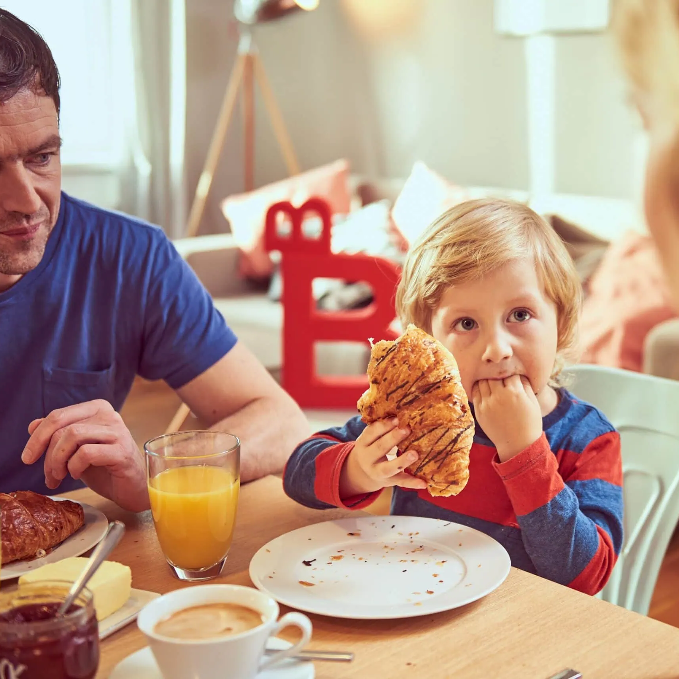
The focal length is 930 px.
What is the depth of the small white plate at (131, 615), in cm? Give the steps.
Endpoints: (99, 638), (148, 591)
Real size ≈ 7.0 cm
Size in the image = √((148 − 99)² + (638 − 591)²) = 68 px
Depth = focal length × real size / size in the image = 930 × 7.0 / 68 = 95.7 cm
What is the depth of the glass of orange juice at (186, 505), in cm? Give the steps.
Endpoints: (192, 430), (192, 581)
Real size ≈ 17.4 cm
Size in the image = 581 − 430 = 151 px
Depth = focal length × real size / size in the image = 930 × 17.4 / 151 = 107.2 cm
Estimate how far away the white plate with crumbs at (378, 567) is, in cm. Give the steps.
Endpoints: (248, 567), (510, 567)
Real size ≈ 30.4 cm
Size in the image = 510 − 248 = 262 px
Depth = focal length × real size / size in the image = 930 × 30.4 / 262 = 107.9 cm
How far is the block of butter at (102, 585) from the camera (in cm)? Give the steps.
Endpoints: (30, 571), (118, 610)
Real size ≈ 9.7 cm
Size in the image = √((118 − 30)² + (610 − 571)²) = 96 px
Depth = focal length × real size / size in the image = 930 × 9.7 / 96 = 94.0 cm
